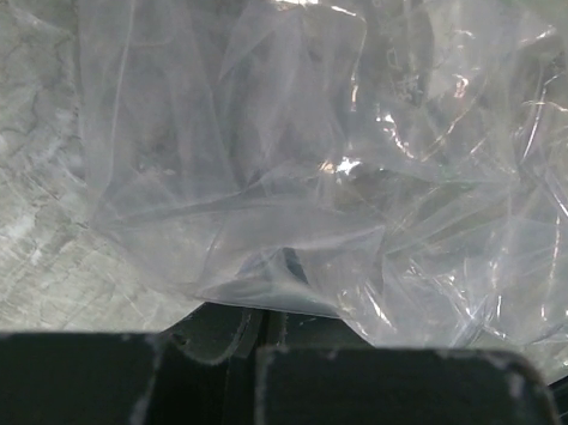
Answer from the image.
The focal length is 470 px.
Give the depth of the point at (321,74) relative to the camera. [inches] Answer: It's roughly 5.1 inches from the lens.
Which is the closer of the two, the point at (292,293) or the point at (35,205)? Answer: The point at (292,293) is nearer.
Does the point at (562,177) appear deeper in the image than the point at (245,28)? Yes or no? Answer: yes
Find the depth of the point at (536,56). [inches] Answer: Roughly 5.5 inches.
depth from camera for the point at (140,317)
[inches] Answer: Roughly 7.0 inches.
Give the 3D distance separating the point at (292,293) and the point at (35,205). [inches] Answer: Looks like 3.4 inches.
